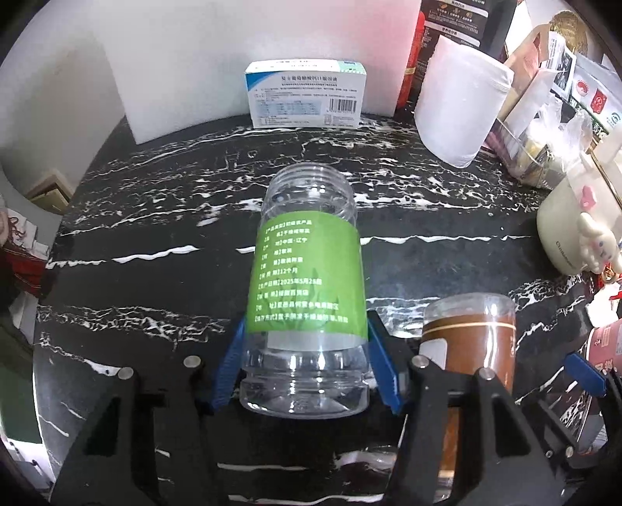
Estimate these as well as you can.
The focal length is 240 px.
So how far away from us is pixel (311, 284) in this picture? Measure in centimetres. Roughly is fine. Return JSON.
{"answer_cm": 9}
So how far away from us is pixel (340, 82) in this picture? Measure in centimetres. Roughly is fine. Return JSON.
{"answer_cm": 20}
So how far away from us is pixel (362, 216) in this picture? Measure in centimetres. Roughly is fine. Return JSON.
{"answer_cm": 19}
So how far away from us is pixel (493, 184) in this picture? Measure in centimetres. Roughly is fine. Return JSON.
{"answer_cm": 22}
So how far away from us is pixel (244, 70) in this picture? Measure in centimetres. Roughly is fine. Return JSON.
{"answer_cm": 21}
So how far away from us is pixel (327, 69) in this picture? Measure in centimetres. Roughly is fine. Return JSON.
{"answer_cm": 18}
